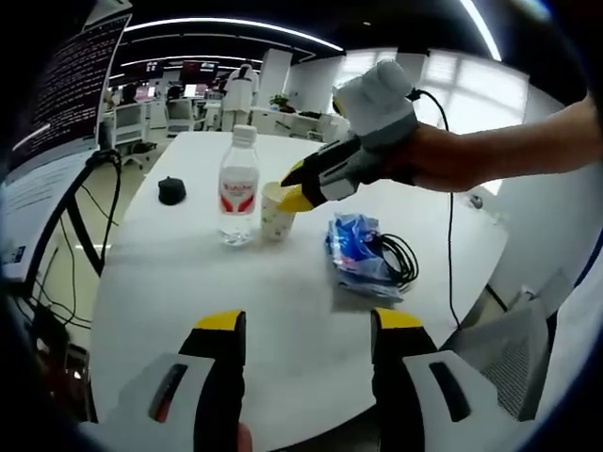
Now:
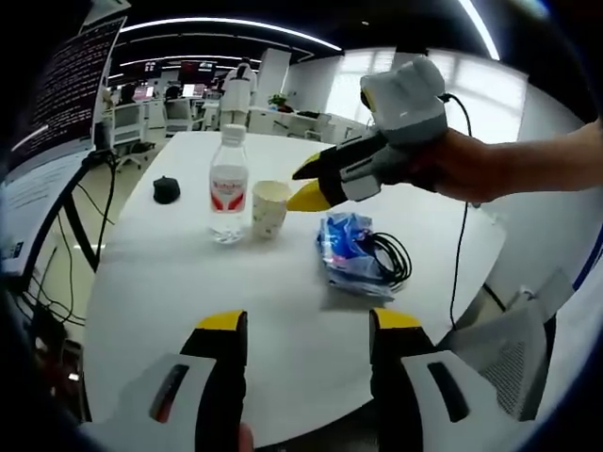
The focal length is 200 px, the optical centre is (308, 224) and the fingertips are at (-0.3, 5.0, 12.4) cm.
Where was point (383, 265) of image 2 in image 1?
[391, 267]
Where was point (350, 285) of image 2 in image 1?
[360, 287]
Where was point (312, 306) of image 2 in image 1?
[319, 308]
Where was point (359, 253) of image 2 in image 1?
[368, 255]
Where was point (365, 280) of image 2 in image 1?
[374, 281]
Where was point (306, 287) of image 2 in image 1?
[315, 289]
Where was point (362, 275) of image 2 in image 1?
[371, 276]
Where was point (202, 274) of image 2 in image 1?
[210, 277]
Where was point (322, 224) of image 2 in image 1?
[330, 226]
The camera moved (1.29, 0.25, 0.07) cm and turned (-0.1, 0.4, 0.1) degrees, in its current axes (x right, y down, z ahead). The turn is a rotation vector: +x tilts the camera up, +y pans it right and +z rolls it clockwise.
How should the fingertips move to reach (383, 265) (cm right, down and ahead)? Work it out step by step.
Match in image 1: (391, 267)
Lens distortion: small
Corrected for the turn = (391, 267) rotated by (0.1, -0.4, -0.1) degrees = (389, 266)
Parallax in x = 389 - 383 = 6 px, too small to triangulate
Estimated depth ~ 30.7 cm
Right of the camera ~ 12.3 cm
Down from the camera ~ 6.8 cm
Offset = (right, down, depth) - fingertips = (12.3, 6.8, 30.7) - (-0.3, 5.0, 12.4) = (12.6, 1.8, 18.3) cm
Between the fingers? no
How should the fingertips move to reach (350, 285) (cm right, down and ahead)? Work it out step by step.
Match in image 1: (360, 287)
Lens distortion: small
Corrected for the turn = (360, 287) rotated by (0.1, -0.4, -0.1) degrees = (359, 286)
Parallax in x = 359 - 350 = 9 px, too small to triangulate
Estimated depth ~ 25.7 cm
Right of the camera ~ 5.6 cm
Down from the camera ~ 8.3 cm
Offset = (right, down, depth) - fingertips = (5.6, 8.3, 25.7) - (-0.3, 5.0, 12.4) = (5.9, 3.3, 13.3) cm
Between the fingers? no
